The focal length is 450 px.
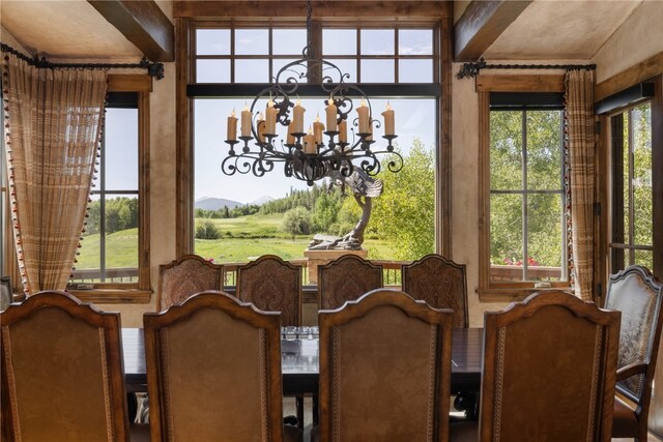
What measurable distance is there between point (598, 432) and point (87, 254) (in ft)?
11.4

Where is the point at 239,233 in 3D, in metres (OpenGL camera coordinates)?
(-0.74, -0.10, -3.64)

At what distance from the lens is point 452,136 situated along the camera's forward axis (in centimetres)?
350

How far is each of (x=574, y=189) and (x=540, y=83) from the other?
87 cm

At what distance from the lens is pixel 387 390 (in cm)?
144

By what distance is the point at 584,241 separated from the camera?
133 inches

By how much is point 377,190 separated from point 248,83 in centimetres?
132

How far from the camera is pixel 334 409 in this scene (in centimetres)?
145

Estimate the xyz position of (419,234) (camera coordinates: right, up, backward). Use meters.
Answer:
(0.70, -0.11, -3.62)

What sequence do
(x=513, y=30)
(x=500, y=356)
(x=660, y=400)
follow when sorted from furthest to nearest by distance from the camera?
(x=513, y=30), (x=660, y=400), (x=500, y=356)

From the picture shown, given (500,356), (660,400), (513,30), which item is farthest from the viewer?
(513,30)

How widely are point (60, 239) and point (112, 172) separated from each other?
24.5 inches

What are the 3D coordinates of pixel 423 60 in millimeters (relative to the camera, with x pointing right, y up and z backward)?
(730, 1279, -3604)

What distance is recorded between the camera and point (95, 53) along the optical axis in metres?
3.44

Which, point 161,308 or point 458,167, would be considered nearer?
point 161,308

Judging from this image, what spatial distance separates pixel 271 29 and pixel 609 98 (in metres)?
2.55

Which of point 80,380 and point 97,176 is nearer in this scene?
point 80,380

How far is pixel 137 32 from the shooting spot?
9.52ft

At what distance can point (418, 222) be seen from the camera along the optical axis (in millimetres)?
3615

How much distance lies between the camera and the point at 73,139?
332cm

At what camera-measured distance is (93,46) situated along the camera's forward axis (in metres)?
3.33

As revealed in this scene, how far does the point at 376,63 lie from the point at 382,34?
0.24m

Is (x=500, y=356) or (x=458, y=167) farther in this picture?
(x=458, y=167)
